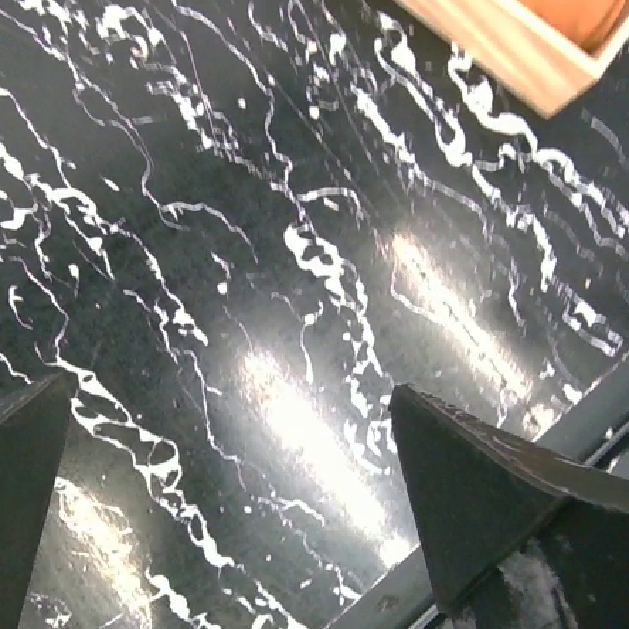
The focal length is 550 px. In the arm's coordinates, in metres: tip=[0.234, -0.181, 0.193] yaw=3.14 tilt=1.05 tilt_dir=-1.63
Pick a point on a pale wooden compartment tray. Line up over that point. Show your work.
Pale wooden compartment tray: pixel (543, 68)
Going straight down, the gripper lands at: (200, 406)
Error right in the image ≈ 0.216 m
Error up in the image ≈ 0.220 m
Image right, in the arm's axes = (cos(yaw), sin(yaw)) = (cos(3.14), sin(3.14)) = (-1.000, 0.002)
Image up, in the arm's axes = (-sin(yaw), cos(yaw)) = (-0.002, -1.000)
Move = error right × image right + error up × image up = 0.216 × (-1.000, 0.002) + 0.220 × (-0.002, -1.000) = (-0.216, -0.220) m
New position = tip + move = (0.234, -0.181) + (-0.216, -0.220) = (0.018, -0.401) m
Length of the move = √((-0.216)² + (-0.220)²) = 0.308 m
Lined up before the move (within 0.02 m)? 0.308 ≥ 0.02, so no
